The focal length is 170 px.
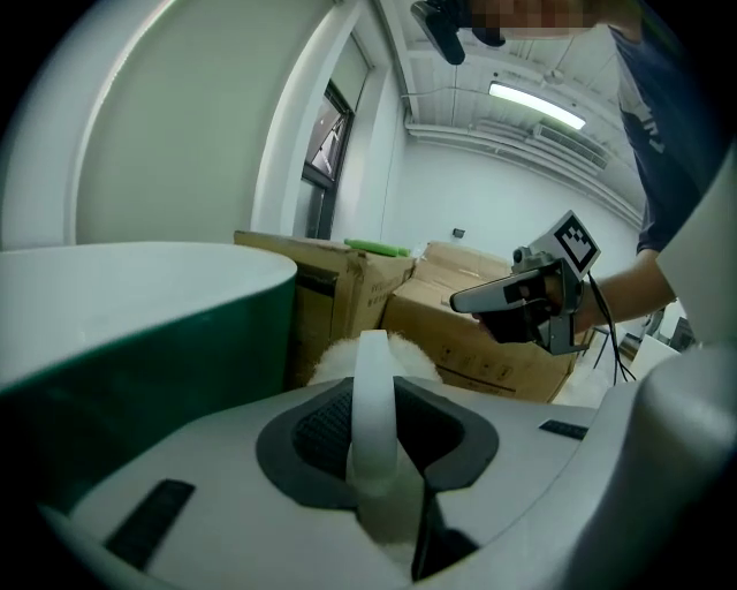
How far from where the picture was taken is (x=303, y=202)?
136.4 centimetres

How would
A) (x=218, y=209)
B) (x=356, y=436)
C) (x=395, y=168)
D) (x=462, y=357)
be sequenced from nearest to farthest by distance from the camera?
(x=356, y=436) < (x=462, y=357) < (x=218, y=209) < (x=395, y=168)

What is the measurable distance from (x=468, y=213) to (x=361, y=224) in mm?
1871

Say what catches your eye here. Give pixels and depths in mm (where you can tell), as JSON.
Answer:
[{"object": "white handle", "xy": [372, 421], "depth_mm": 80}, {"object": "fluff", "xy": [411, 350]}]

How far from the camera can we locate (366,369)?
0.10 metres

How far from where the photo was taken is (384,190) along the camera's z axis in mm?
1925

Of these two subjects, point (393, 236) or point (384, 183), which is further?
point (393, 236)

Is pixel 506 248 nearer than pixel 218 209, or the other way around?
pixel 218 209

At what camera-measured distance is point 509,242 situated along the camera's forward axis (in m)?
2.27

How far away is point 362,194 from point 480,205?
80.09 inches

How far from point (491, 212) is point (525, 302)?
118.31 inches

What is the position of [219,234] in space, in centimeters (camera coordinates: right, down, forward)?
(-69.1, -27.8, 62.7)

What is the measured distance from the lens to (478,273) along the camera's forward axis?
695mm

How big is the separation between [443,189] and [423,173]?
0.42 metres

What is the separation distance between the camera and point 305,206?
4.624 feet

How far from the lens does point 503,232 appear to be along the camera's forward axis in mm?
2266

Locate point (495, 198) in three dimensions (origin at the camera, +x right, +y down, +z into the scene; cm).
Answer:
(196.7, -151.5, 217.9)

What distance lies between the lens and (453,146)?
2.12 metres
